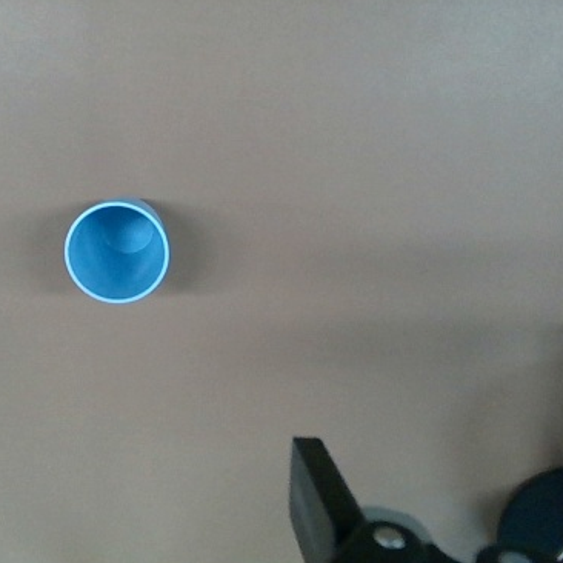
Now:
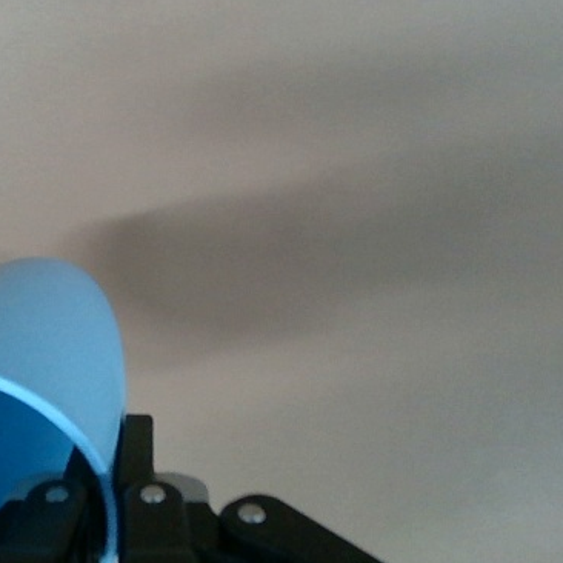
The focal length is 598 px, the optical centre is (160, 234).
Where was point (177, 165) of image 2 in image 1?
[107, 158]
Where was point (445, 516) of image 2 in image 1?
[238, 414]
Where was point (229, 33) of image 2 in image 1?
[144, 96]
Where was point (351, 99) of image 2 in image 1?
[202, 141]
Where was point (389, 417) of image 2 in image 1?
[208, 335]
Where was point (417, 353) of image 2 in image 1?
[227, 296]
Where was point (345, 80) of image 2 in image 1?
[200, 131]
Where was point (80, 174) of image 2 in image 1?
[56, 153]
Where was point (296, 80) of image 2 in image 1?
[174, 126]
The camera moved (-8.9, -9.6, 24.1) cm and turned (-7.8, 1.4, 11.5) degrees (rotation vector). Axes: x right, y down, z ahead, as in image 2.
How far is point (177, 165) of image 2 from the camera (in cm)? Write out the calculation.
Match in image 1: (107, 158)
Lens distortion: small
With the camera's turn undone = (107, 158) rotated by (7.8, -1.4, -11.5) degrees = (68, 88)
Parallax in x = 68 − 177 = -109 px
Pixels from centre = 68 − 160 = -92 px
Depth = (focal length × move right − pixels from centre × move ahead) ÷ parallax = (598 × (-8.9) − (-92) × 24.1) ÷ (-109) = (-5322.2 − (-2217.2)) ÷ (-109) = -3105 ÷ (-109) = 28.5 cm
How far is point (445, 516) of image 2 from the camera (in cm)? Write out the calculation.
Match in image 1: (238, 414)
Lens distortion: small
With the camera's turn undone = (238, 414) rotated by (7.8, -1.4, -11.5) degrees = (246, 311)
Parallax in y = 311 − 516 = -205 px
Pixels from centre = 311 − 234 = 77 px
Depth = (focal length × move down − pixels from centre × move ahead) ÷ parallax = (598 × (-9.6) − 77 × 24.1) ÷ (-205) = (-5740.8 − 1855.7) ÷ (-205) = -7596.5 ÷ (-205) = 37.1 cm
